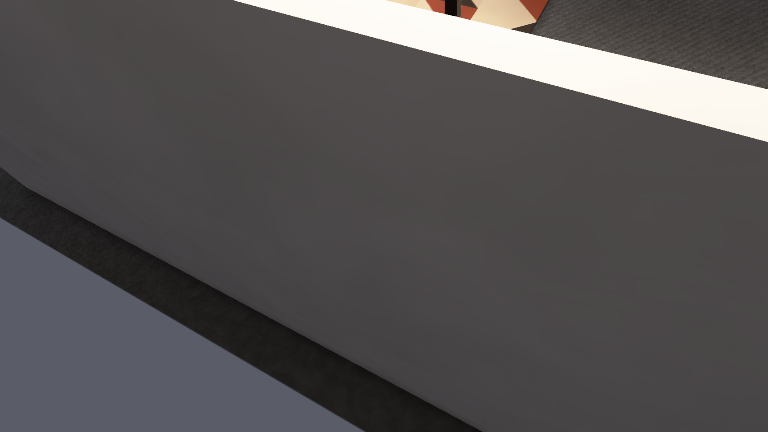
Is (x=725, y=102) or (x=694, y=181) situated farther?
(x=694, y=181)

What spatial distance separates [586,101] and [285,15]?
0.740 ft

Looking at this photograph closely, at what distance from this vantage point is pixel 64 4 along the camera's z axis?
20.99 inches

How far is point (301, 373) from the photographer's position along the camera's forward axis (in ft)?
4.856

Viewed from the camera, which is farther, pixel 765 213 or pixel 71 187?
pixel 71 187

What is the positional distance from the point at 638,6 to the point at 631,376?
2.142m

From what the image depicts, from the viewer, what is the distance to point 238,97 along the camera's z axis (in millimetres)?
507

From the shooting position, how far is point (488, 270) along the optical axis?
54.1 centimetres

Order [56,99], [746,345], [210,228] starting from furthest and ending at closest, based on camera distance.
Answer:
[210,228]
[56,99]
[746,345]

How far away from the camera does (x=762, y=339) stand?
15.62 inches

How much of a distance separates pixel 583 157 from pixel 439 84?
4.39 inches

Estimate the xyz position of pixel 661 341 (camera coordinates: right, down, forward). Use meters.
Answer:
(0.272, 0.123, 0.479)

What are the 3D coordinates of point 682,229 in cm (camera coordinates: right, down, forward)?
(20.9, 0.9, 34.2)

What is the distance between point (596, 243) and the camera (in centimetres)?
40.4

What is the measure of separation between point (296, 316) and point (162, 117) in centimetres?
79.6

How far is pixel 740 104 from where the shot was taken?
274 millimetres

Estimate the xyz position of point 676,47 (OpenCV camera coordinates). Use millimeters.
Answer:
(1216, -701, 2026)

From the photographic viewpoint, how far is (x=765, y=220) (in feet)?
0.986

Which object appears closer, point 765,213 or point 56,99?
point 765,213

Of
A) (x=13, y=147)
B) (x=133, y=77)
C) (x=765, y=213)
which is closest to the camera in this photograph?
(x=765, y=213)

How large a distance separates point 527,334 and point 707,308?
10.12 inches

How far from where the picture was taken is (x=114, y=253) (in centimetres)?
179.3

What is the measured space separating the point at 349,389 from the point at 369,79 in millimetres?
1230
